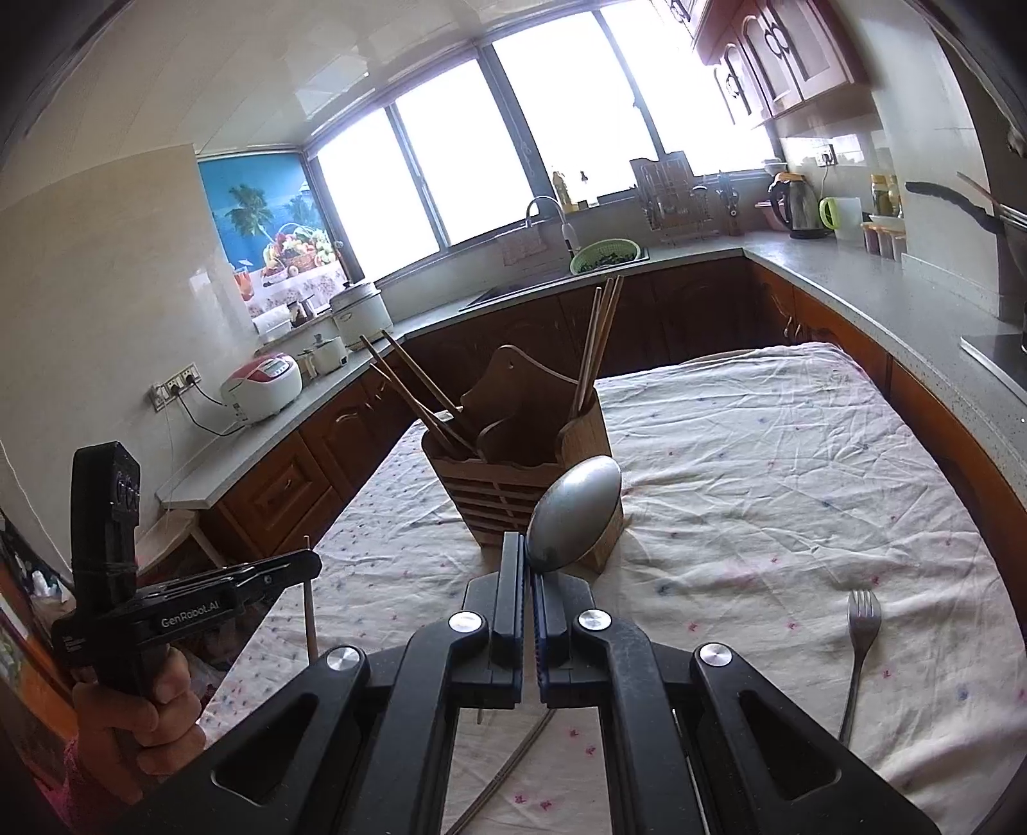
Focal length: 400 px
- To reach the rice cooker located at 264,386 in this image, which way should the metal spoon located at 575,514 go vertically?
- Up.
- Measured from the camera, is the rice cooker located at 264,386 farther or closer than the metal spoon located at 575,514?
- Farther.
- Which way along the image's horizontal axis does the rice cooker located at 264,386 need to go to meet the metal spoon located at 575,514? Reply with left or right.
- Right.
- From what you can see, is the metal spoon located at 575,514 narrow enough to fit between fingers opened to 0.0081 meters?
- No.
